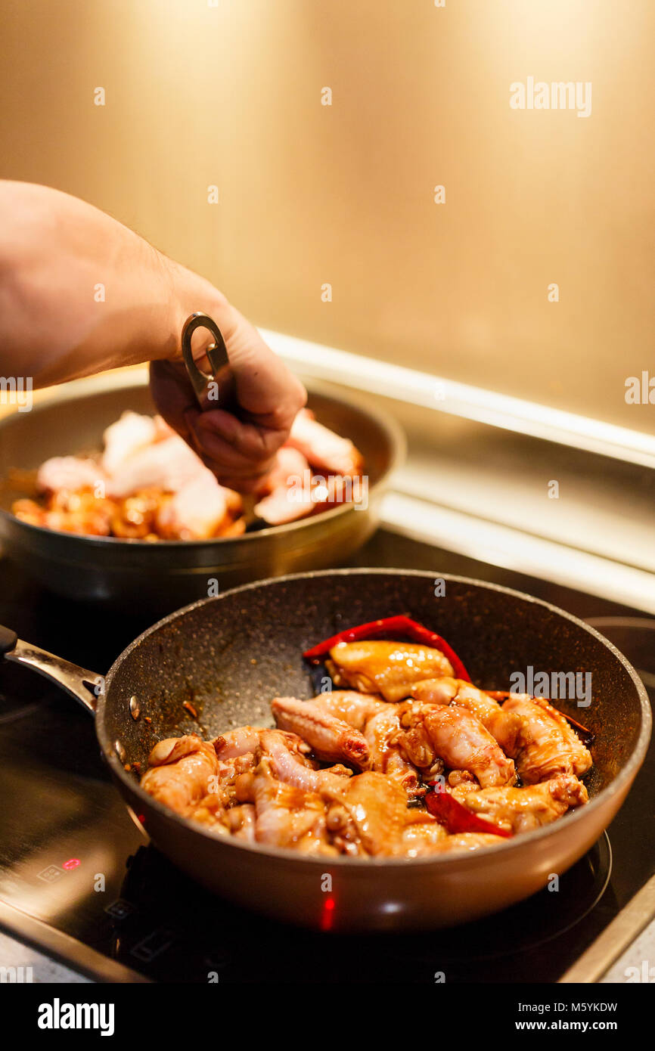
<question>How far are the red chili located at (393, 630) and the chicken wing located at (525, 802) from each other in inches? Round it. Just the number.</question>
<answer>7</answer>
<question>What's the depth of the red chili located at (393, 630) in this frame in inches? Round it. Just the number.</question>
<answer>33</answer>
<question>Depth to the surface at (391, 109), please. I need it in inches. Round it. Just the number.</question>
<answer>36</answer>
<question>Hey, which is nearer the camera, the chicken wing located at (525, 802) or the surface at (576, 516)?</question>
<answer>chicken wing located at (525, 802)</answer>
